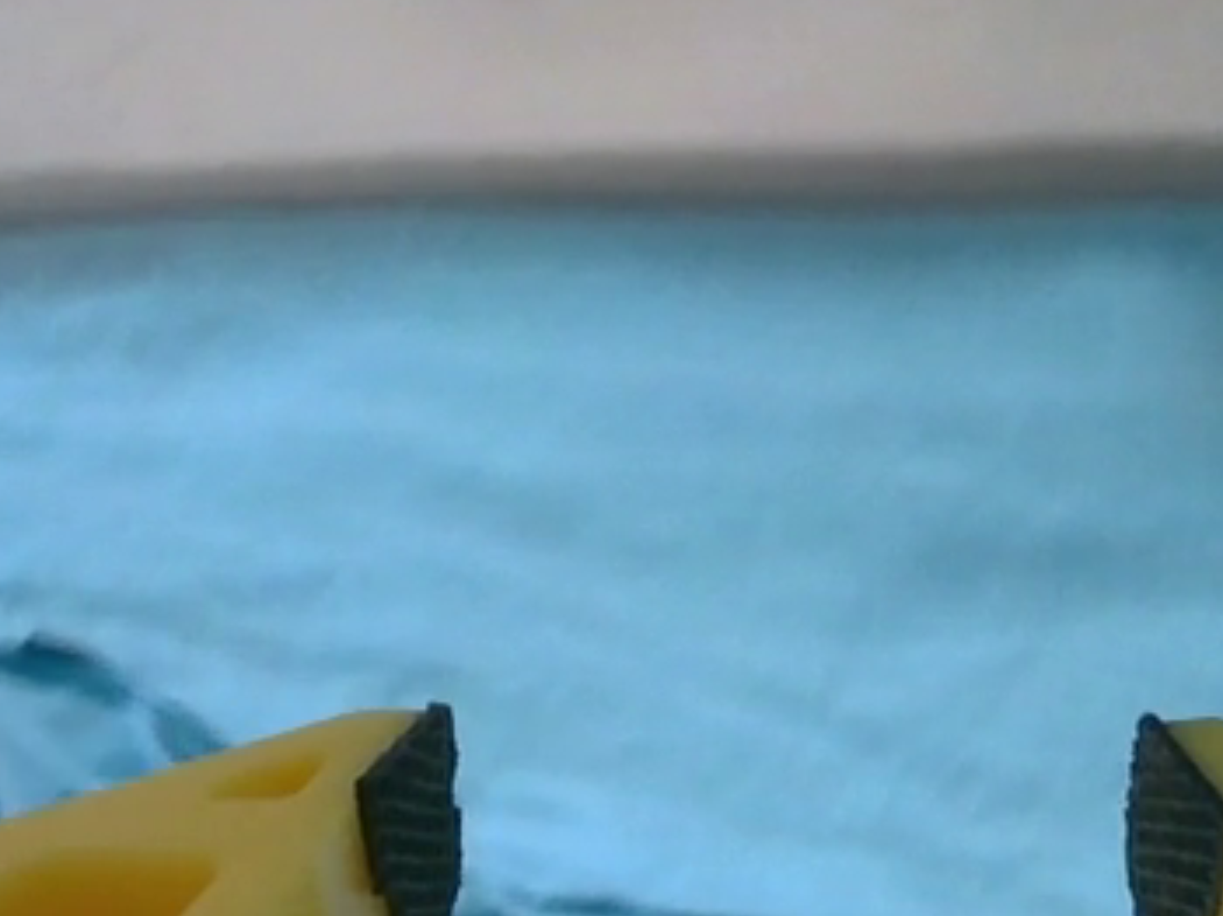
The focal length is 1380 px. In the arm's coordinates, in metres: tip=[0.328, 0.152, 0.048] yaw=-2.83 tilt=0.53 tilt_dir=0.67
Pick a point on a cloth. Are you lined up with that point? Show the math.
Cloth: pixel (784, 498)
Going straight down, the gripper lands at: (1003, 443)
Gap right in the picture ≈ -0.022 m
Gap up in the picture ≈ -0.018 m
Picture right, in the arm's axes = (cos(yaw), sin(yaw)) = (cos(-2.83), sin(-2.83)) = (-0.952, -0.307)
Picture up, in the arm's axes = (-sin(yaw), cos(yaw)) = (0.307, -0.952)
Move = gap right * picture right + gap up * picture up = -0.022 * (-0.952, -0.307) + (-0.018) * (0.307, -0.952) = (0.015, 0.024) m
New position = tip + move = (0.328, 0.152) + (0.015, 0.024) = (0.343, 0.176) m
Length of the move = sqrt(0.015^2 + 0.024^2) = 0.028 m
Lined up (within 0.02 m)? 0.028 >= 0.02, so no
